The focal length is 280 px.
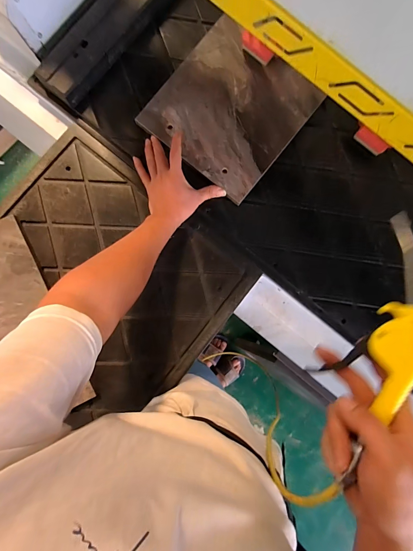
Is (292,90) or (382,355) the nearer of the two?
(382,355)

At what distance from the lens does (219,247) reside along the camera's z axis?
1.903 ft

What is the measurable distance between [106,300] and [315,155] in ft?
1.666

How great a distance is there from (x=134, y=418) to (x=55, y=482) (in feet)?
0.480

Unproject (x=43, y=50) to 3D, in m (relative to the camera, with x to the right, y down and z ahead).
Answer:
(-0.327, -0.451, 0.566)

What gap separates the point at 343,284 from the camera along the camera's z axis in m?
0.585

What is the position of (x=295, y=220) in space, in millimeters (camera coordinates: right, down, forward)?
(187, -116, 594)

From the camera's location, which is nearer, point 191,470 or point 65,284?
point 191,470

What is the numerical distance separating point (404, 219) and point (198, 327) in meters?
0.388

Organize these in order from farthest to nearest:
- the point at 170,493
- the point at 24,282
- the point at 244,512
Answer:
the point at 24,282
the point at 244,512
the point at 170,493

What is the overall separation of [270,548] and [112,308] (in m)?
0.306

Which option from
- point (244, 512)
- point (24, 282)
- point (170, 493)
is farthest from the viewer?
point (24, 282)

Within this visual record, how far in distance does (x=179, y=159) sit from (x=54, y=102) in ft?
0.982

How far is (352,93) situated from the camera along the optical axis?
0.339 metres

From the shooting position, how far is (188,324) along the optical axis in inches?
22.08

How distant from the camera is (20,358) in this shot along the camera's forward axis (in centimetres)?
23.8

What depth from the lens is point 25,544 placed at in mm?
159

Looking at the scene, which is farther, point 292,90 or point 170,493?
point 292,90

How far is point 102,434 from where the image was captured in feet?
0.876

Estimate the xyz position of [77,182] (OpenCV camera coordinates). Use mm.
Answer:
(-265, -191, 576)

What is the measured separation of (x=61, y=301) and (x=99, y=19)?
0.581m

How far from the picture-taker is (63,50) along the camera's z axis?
550 mm

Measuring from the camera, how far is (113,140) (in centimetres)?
57.6
